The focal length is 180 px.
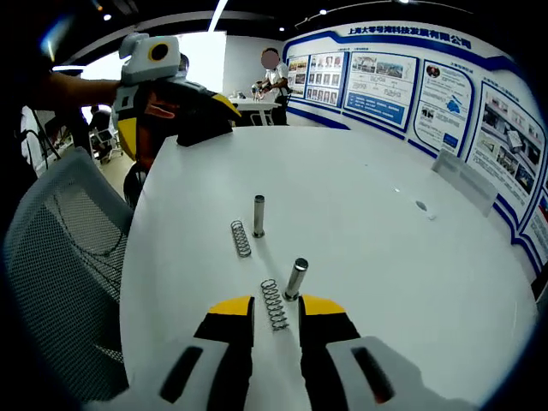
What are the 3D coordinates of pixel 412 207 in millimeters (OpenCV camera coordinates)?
(316, -9, 338)

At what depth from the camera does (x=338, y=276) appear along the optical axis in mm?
192

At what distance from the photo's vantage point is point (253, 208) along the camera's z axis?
0.913 feet

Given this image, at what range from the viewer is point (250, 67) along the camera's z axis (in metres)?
3.32

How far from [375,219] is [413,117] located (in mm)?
2140

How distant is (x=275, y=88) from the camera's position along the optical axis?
2.20m

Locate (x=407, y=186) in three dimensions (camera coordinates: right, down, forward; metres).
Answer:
(0.382, -0.074, 0.430)

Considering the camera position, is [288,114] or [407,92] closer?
[407,92]

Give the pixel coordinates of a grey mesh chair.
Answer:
(59, 257)

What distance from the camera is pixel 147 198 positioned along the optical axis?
277mm

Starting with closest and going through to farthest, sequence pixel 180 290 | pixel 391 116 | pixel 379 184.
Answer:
pixel 180 290 < pixel 379 184 < pixel 391 116

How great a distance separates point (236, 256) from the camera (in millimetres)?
205

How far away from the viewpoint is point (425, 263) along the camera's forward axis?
0.683 ft

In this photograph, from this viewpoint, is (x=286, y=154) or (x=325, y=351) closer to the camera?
(x=325, y=351)

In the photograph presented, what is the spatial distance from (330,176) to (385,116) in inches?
87.82

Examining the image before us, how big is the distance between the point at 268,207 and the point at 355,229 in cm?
14.1

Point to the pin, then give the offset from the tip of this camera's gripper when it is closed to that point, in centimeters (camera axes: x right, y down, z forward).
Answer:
(297, 277), offset (1.2, -0.7, 1.5)

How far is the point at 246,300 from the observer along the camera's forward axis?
0.10 meters

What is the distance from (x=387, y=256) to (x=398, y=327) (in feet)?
0.36
